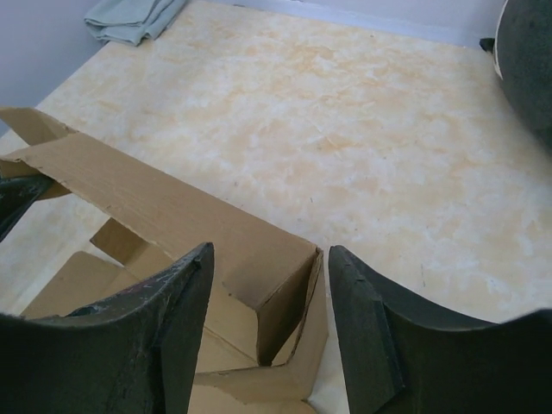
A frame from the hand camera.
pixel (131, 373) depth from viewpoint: 2.6 inches
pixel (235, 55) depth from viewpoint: 23.6 inches
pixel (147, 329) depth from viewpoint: 2.9 inches
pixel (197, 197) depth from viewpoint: 8.6 inches
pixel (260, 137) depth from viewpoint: 19.2 inches
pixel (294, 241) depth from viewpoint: 7.4 inches
